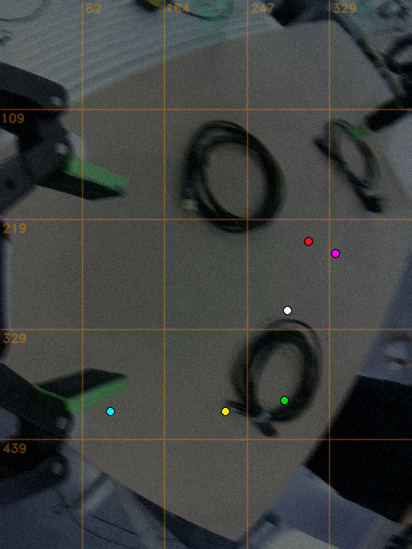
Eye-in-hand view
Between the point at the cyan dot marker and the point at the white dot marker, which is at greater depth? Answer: The point at the white dot marker.
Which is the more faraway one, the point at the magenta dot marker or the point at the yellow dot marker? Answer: The point at the magenta dot marker.
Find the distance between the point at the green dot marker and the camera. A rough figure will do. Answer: 0.41 m.
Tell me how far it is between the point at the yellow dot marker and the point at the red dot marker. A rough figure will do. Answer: 0.28 m.
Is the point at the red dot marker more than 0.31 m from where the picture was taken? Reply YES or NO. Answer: YES.
